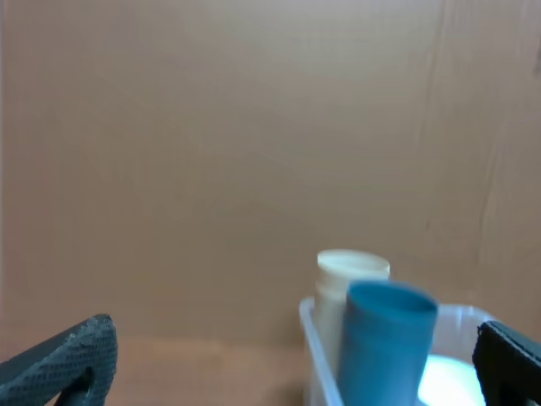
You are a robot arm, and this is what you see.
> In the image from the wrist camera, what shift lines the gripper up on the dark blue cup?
right 2.6 in; down 7.9 in
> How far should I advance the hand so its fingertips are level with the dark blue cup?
6.7 in
